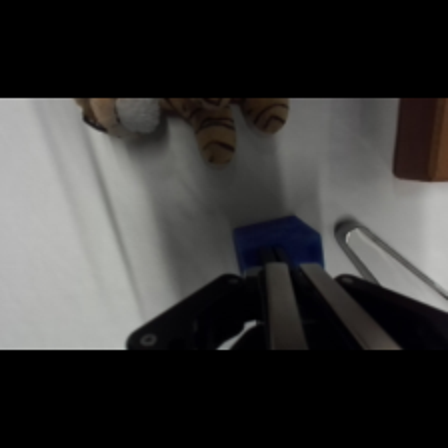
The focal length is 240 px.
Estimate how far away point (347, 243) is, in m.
0.215
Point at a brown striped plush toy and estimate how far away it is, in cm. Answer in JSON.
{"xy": [215, 125], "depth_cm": 16.3}
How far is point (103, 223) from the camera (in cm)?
20.5
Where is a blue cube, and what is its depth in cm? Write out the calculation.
Pixel: (277, 243)
Opposite edges: (235, 246), (321, 239)
Apparent span = sqrt((321 - 235)**2 + (246 - 239)**2) = 86 px
Physical span ~ 5.7 cm
Distance = focal length * physical span / apparent span = 240 * 5.7 / 86 = 15.9 cm
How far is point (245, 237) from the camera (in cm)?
18.2
